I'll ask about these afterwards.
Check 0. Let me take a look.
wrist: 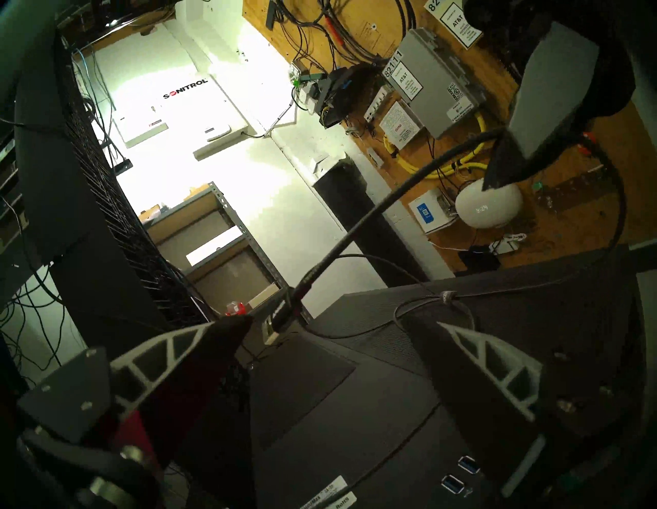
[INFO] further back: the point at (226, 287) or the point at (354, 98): the point at (226, 287)
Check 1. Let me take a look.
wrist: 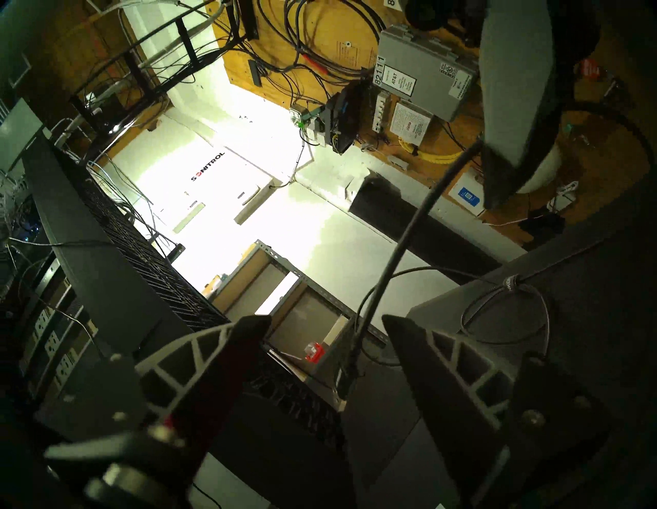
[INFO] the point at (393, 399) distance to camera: 0.34 m
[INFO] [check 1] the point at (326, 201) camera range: 2.04 m
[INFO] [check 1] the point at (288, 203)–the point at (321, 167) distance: 0.40 m
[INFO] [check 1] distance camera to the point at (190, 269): 1.84 m
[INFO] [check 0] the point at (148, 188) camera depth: 1.59 m
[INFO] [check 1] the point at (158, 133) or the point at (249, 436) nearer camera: the point at (249, 436)
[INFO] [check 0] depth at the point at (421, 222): 1.38 m
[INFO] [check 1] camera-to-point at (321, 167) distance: 2.06 m
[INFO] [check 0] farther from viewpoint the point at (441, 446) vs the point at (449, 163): the point at (449, 163)
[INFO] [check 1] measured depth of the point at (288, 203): 2.04 m
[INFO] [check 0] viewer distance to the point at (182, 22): 1.86 m
